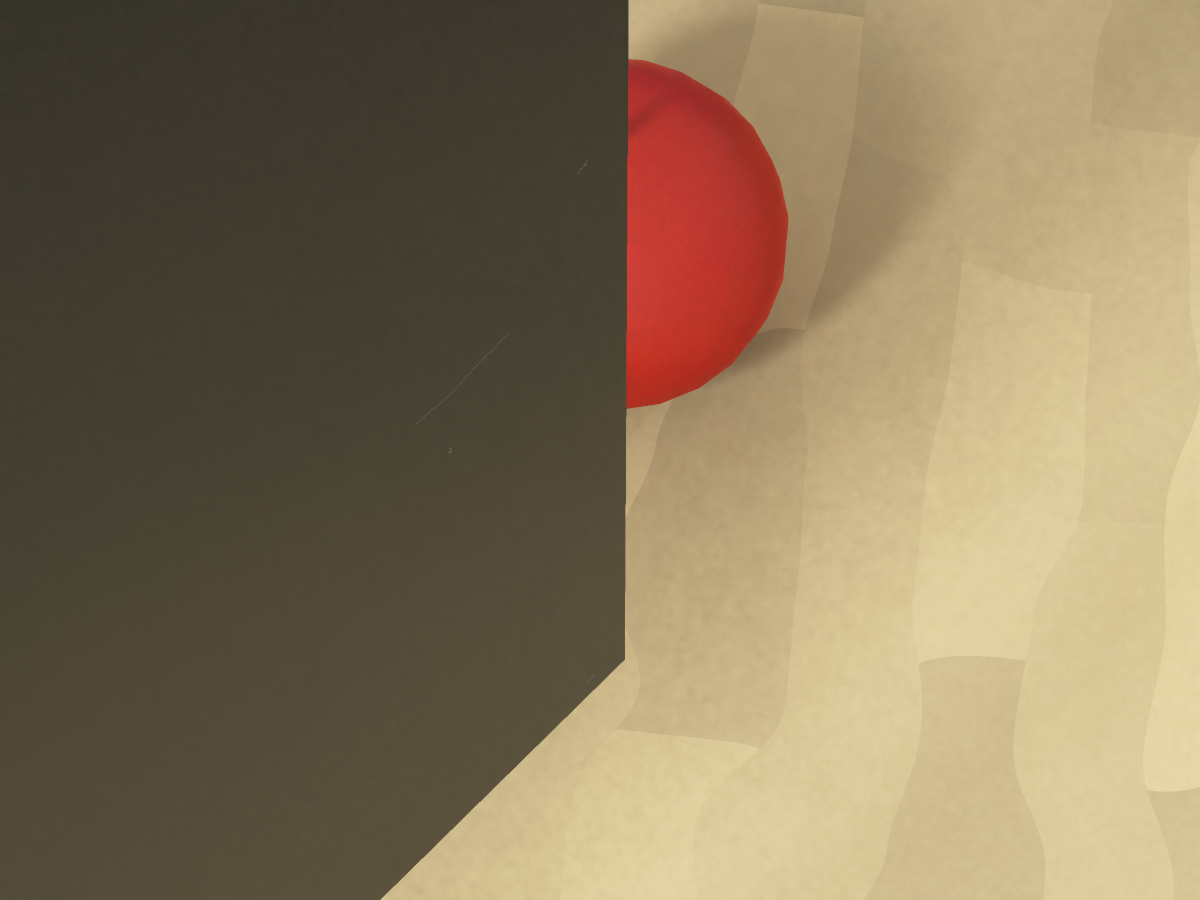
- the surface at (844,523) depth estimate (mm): 596
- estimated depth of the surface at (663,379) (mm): 576
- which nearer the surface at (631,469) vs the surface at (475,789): surface at (475,789)
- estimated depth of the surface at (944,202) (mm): 626
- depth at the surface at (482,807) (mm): 572
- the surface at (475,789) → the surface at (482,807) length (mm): 158
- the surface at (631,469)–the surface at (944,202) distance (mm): 80
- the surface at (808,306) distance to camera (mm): 616
